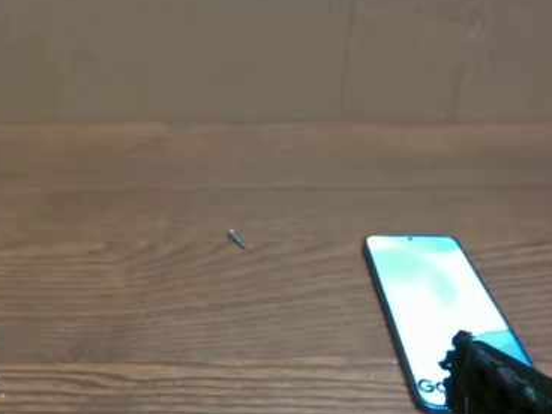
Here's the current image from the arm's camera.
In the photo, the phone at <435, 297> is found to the right of the gripper.
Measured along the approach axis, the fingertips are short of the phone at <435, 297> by 196 millimetres.
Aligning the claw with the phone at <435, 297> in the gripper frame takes 147 millimetres right and 142 millimetres down.
